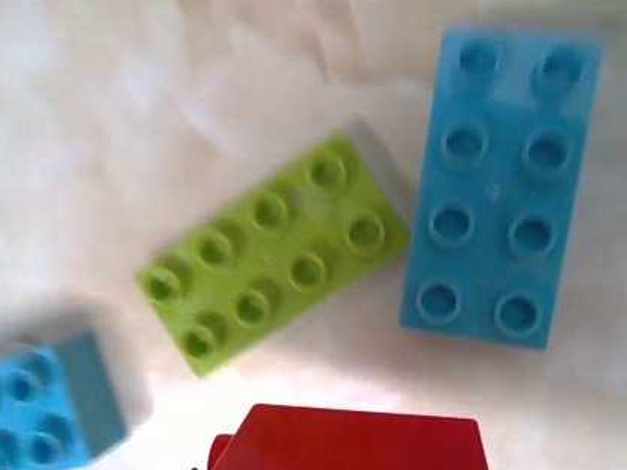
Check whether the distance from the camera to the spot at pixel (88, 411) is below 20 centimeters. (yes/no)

yes

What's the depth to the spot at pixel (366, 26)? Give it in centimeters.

Estimated at 14.7 centimeters.

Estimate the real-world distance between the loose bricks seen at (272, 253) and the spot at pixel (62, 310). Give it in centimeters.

Around 6.7 centimeters.

